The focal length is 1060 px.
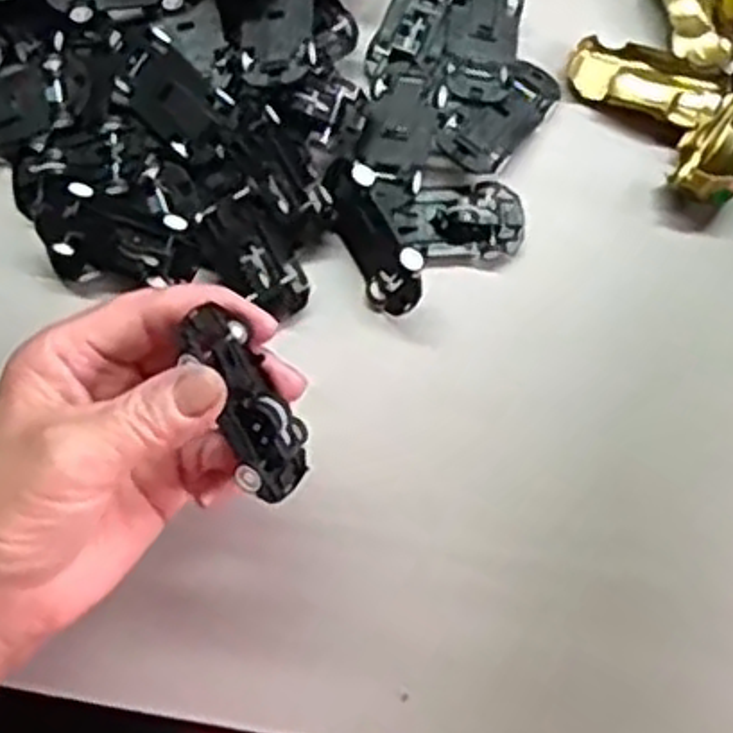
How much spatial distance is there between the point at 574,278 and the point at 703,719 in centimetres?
16.3

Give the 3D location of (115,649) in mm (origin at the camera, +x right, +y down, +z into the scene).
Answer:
(-89, 99, 385)

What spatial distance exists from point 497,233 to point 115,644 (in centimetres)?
21.1

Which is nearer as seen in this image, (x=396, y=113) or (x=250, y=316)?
(x=250, y=316)

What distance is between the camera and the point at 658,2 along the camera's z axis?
46.0 centimetres

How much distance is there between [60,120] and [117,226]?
55 millimetres

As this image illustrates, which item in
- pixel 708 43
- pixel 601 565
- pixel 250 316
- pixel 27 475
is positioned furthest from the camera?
pixel 708 43

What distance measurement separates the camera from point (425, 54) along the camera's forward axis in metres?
0.436

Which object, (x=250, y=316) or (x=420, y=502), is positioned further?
(x=420, y=502)

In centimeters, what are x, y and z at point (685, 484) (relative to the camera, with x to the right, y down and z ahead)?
(11.7, 4.2, 40.9)

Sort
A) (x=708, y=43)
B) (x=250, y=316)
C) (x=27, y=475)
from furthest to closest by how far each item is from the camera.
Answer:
(x=708, y=43)
(x=250, y=316)
(x=27, y=475)

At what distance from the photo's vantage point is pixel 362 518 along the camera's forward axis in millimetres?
407

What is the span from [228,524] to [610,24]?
269 millimetres

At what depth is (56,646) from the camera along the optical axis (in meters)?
0.379

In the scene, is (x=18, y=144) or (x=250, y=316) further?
(x=18, y=144)

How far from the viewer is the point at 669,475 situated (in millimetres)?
410

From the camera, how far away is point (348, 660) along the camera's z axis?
394 millimetres

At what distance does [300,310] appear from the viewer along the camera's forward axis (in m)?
0.419

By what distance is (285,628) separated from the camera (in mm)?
396

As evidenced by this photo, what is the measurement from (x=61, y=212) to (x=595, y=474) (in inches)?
8.94

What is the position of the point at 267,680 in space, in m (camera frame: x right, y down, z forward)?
(-0.036, 0.110, 0.392)

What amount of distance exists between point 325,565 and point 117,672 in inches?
3.24

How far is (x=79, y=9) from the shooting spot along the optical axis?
41.0 centimetres
